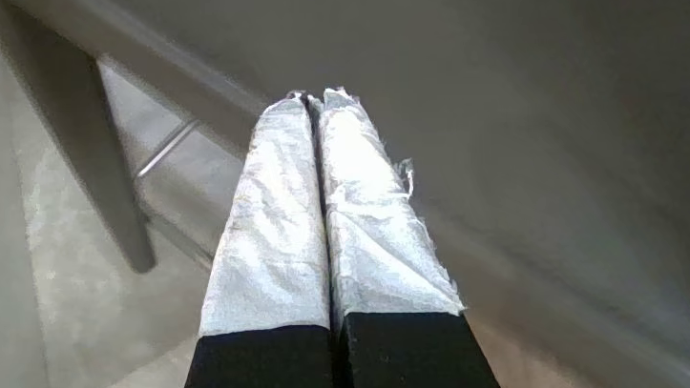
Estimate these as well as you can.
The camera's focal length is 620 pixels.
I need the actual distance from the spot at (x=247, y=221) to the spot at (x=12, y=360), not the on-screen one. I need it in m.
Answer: About 0.610m
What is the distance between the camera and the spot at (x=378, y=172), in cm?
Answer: About 11.8cm
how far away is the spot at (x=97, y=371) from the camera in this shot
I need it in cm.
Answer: About 71.6cm
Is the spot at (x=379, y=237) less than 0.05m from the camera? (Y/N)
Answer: N
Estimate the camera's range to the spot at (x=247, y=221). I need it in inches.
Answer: About 4.3in
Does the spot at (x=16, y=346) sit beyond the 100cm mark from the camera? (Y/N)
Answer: N
